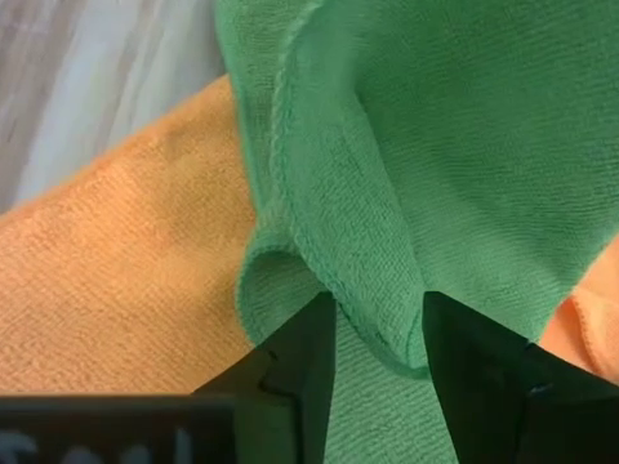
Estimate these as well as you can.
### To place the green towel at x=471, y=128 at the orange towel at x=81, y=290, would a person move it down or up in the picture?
down

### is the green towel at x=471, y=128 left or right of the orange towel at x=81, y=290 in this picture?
right

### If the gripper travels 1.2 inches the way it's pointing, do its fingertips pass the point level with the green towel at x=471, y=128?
No.

